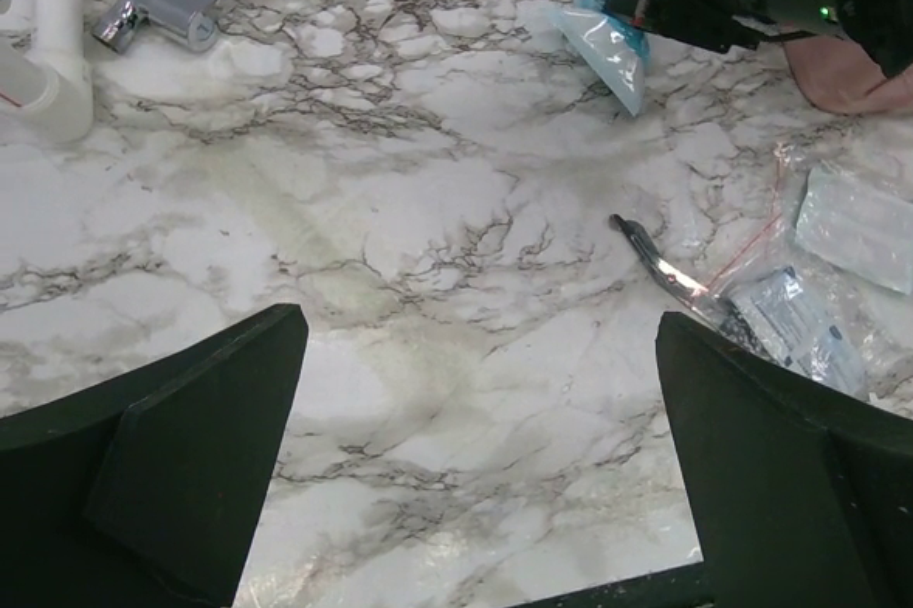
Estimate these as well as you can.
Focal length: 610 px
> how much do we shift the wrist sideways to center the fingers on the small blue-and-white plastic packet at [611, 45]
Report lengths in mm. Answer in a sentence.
Compared with the fingertips, the small blue-and-white plastic packet at [611, 45] sits off to the side by 79 millimetres to the right.
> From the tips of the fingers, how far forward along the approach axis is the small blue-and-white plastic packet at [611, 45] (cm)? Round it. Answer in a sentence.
Along the tool axis, the small blue-and-white plastic packet at [611, 45] sits beyond the tool tip by 27 centimetres.
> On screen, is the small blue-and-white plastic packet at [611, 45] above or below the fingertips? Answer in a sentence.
In the photo, the small blue-and-white plastic packet at [611, 45] is above the fingertips.
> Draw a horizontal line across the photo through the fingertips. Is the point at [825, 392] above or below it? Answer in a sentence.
In the photo, the point at [825, 392] is below the fingertips.
